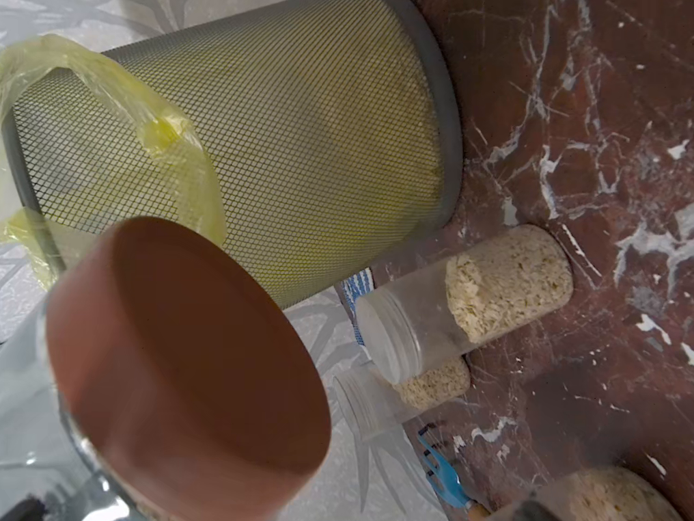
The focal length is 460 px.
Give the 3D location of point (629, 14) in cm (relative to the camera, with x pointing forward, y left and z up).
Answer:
(21.4, -11.5, 9.6)

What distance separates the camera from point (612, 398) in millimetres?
312

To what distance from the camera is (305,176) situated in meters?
0.304

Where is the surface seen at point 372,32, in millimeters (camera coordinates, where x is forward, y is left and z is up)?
(325, -15, 147)

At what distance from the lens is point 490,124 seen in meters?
0.317

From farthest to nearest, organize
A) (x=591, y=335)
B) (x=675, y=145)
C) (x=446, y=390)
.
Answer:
1. (x=446, y=390)
2. (x=591, y=335)
3. (x=675, y=145)

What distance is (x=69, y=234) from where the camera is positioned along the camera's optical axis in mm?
237

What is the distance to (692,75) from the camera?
202mm

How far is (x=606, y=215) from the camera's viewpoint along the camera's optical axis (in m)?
0.263

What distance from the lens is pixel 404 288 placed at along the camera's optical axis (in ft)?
0.948

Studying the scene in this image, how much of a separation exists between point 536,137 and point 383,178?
0.095 metres

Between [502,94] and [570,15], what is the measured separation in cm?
6.1

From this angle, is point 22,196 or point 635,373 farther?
point 635,373

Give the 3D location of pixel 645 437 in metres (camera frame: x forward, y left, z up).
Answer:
(0.300, -0.168, -0.096)

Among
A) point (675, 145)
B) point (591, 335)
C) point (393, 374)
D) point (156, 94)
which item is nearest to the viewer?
point (675, 145)

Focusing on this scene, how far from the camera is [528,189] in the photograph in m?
0.308

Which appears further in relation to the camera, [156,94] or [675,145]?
[156,94]

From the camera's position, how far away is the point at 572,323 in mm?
317

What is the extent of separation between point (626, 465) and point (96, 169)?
0.369m

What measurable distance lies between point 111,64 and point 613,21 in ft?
0.825

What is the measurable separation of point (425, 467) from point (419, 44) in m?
0.612

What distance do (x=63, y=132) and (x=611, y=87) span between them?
284 mm

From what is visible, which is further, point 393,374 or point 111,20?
point 111,20
